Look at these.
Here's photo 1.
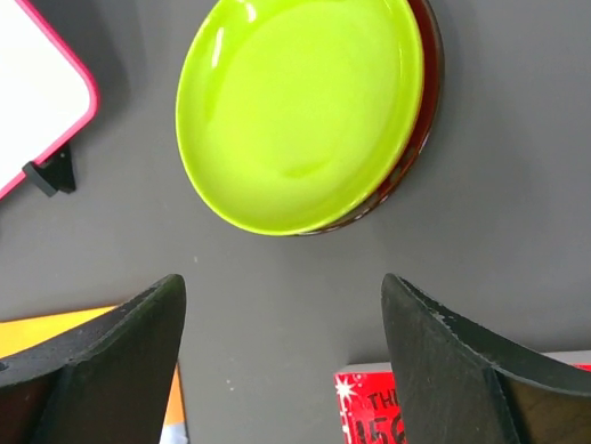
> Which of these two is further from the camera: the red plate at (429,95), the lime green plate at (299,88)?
lime green plate
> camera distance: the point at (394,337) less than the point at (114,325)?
no
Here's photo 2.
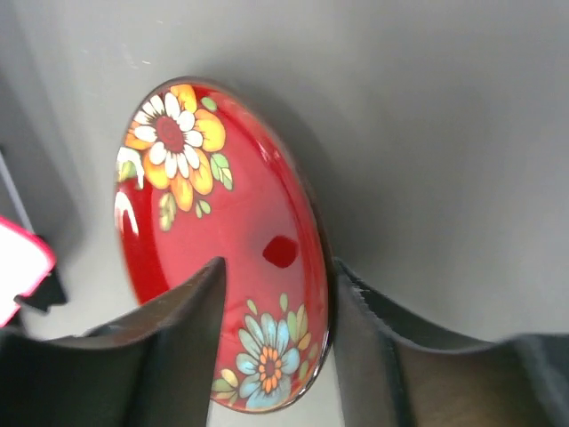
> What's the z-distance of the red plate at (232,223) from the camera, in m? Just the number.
0.162
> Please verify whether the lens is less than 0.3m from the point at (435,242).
yes
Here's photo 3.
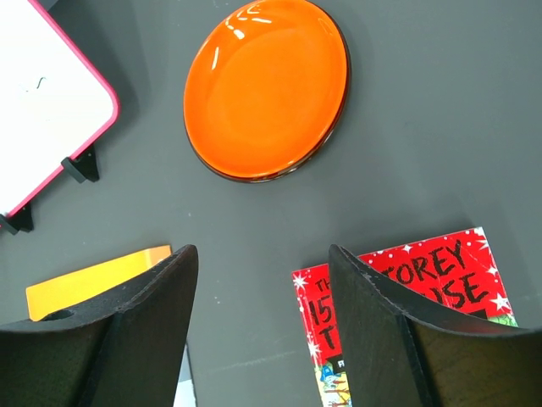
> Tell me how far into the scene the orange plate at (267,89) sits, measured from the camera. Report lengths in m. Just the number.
0.281
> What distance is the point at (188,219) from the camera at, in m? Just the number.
0.323
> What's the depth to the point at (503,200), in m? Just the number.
0.210
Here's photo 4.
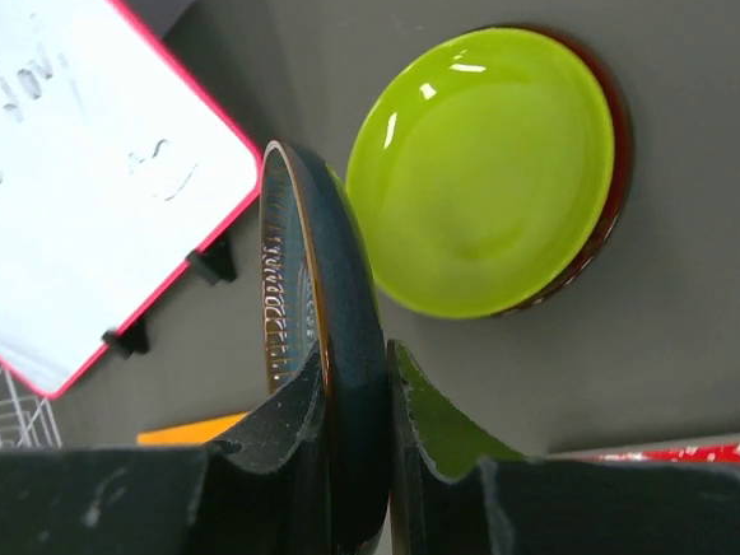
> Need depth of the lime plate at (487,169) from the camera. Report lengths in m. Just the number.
0.269
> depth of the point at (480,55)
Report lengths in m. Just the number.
0.267
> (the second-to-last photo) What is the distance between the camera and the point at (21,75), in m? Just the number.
0.326
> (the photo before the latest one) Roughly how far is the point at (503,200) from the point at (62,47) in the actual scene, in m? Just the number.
0.386
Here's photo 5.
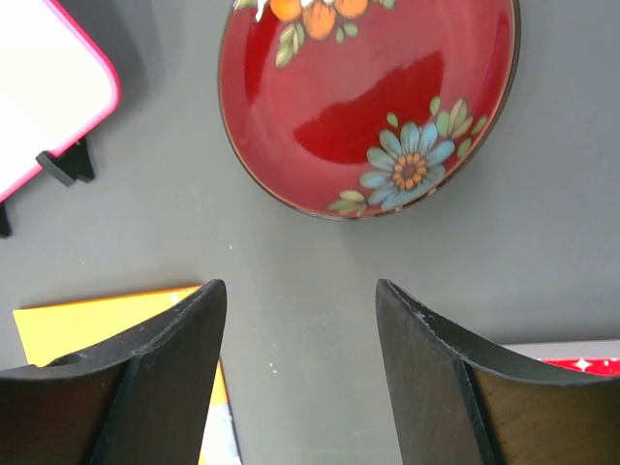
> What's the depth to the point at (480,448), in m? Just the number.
0.064
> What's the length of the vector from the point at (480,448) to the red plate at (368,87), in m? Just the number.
0.174
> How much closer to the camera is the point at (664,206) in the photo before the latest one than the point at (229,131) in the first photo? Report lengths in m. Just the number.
0.039
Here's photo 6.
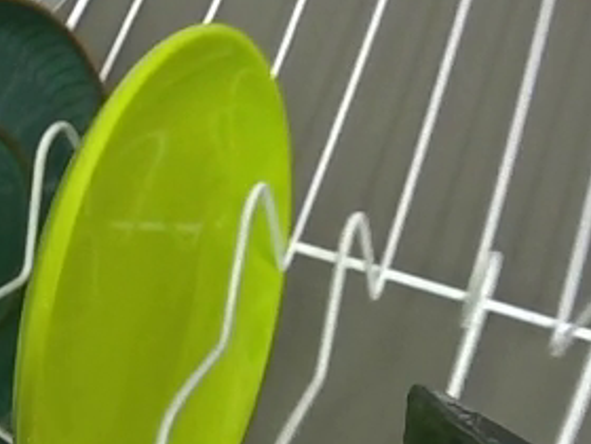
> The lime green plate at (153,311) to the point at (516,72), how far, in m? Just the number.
0.192
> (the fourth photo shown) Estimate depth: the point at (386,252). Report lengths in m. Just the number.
0.292
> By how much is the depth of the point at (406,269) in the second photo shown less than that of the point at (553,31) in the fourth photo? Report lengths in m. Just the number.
0.137
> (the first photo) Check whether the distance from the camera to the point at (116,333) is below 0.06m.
no
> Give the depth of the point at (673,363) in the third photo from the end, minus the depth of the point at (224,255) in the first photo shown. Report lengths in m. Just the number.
-0.070
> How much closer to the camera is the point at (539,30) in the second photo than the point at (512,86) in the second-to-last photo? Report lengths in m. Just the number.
0.080
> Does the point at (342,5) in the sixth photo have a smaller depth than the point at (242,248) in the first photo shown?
no
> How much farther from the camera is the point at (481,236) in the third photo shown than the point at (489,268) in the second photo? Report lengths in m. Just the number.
0.080
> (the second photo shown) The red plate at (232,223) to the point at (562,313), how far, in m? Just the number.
0.126
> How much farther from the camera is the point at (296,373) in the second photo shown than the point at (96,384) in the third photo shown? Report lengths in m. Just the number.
0.077
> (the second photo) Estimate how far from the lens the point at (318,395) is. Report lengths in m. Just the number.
0.166
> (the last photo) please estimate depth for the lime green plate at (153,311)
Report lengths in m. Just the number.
0.211
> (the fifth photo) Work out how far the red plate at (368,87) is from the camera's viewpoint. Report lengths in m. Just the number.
0.197
